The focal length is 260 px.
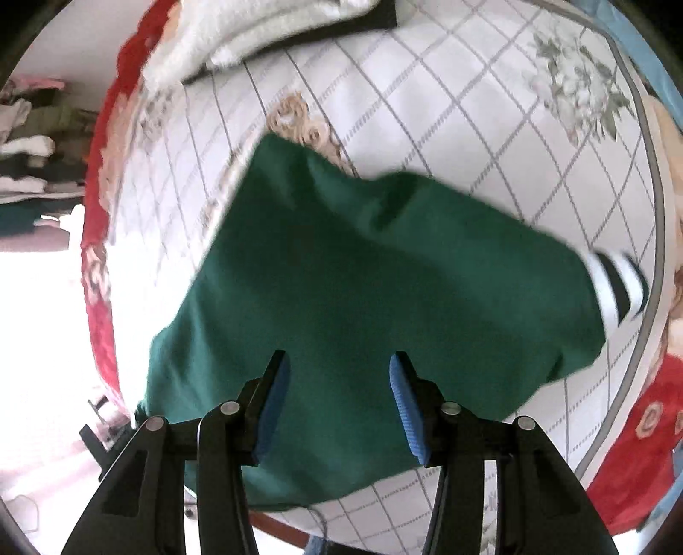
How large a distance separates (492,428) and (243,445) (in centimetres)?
7.9

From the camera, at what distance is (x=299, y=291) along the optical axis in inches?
7.80

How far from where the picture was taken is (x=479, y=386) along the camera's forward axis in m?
0.150

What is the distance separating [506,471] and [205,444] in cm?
8.8

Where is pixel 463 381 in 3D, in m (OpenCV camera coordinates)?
(0.086, 0.062, 0.155)

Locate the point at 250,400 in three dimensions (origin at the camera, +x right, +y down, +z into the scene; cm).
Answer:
(-3.0, 3.9, 8.4)

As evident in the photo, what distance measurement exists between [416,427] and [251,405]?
5.6cm

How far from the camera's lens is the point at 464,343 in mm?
160

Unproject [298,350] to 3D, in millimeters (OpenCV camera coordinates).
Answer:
(-28, 45, 192)

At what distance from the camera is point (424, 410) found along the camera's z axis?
7.7 centimetres

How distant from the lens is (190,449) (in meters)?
0.063

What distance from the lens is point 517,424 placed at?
62mm

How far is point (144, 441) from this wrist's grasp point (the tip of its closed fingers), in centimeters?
9.7

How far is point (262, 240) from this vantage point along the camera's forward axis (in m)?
0.207

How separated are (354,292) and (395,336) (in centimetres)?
4.3

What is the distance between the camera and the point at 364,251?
0.192 meters

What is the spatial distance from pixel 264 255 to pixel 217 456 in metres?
0.169

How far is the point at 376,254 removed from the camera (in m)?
0.189

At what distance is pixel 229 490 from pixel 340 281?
16.1 centimetres
